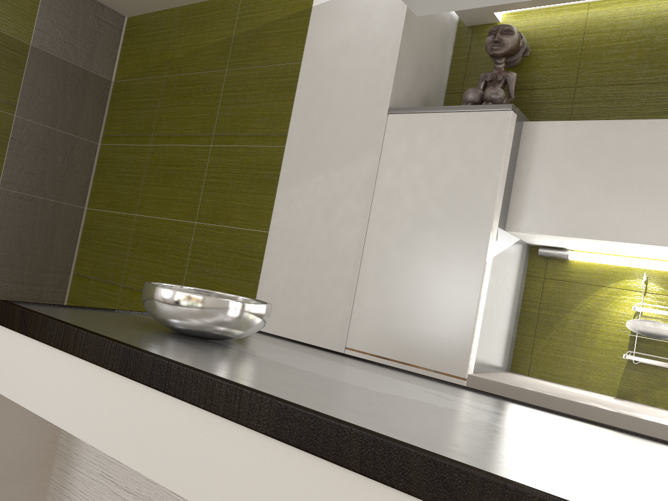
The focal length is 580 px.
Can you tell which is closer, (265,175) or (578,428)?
(578,428)

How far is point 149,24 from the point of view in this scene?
3.56m

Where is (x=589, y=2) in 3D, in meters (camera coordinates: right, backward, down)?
(1.10, -2.49, -1.07)

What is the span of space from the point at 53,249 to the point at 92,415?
2.75 m

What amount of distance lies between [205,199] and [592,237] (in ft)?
6.14

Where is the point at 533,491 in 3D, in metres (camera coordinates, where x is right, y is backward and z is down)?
(0.21, -0.61, 0.25)

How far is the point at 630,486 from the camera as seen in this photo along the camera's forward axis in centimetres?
72

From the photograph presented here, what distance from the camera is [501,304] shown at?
2.26 metres

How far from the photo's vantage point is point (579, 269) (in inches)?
92.4

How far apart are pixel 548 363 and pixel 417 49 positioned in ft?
4.80

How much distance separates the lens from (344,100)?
258cm

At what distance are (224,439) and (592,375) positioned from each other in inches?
71.8

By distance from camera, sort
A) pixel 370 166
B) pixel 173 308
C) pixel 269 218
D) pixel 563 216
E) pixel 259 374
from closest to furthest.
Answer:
pixel 259 374 < pixel 173 308 < pixel 563 216 < pixel 370 166 < pixel 269 218

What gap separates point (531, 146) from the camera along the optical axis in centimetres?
220

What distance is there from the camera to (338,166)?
8.35 ft

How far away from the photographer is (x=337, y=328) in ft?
7.92

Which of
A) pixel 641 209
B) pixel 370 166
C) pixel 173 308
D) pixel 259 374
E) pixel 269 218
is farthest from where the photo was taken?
pixel 269 218

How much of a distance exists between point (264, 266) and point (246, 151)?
2.01ft

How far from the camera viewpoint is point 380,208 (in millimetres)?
2386

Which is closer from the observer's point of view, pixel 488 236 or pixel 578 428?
pixel 578 428

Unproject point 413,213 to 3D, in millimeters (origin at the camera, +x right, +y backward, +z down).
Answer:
(314, -2294, -146)

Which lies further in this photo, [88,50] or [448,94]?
[88,50]

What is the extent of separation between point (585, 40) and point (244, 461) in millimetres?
2360
